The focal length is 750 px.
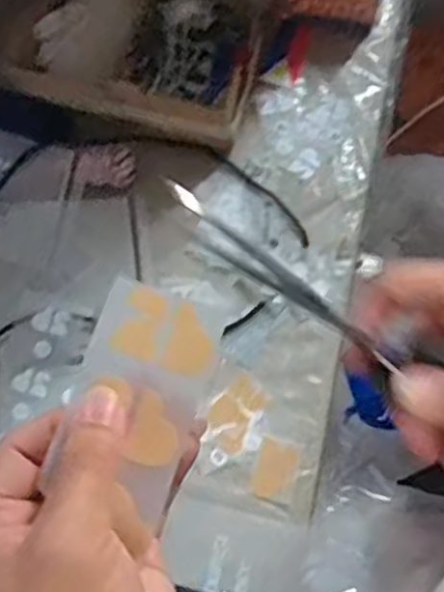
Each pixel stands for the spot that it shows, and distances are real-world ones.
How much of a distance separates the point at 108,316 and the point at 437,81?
1.134 m

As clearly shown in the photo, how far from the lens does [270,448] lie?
538 millimetres

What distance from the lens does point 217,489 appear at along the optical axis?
530mm

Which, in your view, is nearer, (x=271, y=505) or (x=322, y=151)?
(x=271, y=505)

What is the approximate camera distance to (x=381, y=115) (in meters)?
0.604

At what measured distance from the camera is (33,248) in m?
0.574

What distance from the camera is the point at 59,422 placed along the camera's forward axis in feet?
0.937

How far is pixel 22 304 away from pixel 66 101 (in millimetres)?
160

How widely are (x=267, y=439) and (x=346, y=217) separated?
0.590 feet

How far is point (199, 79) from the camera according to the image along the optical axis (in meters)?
0.593

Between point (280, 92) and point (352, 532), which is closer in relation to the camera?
point (280, 92)

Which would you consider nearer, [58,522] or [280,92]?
[58,522]

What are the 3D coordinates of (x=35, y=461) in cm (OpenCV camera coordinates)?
(-7.1, 6.3, 28.9)

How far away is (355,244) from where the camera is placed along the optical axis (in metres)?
0.574

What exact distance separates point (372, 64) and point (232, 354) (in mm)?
271

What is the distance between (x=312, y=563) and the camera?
84.0 cm

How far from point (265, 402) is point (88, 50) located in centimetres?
30.6

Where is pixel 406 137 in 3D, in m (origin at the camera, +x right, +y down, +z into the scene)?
(0.371, -0.318, 1.474)

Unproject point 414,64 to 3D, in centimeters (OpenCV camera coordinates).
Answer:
(38.7, -46.5, 146.8)

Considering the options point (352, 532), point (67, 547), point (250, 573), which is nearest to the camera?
point (67, 547)

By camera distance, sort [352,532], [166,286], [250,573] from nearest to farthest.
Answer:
[250,573], [166,286], [352,532]

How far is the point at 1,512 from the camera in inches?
10.80
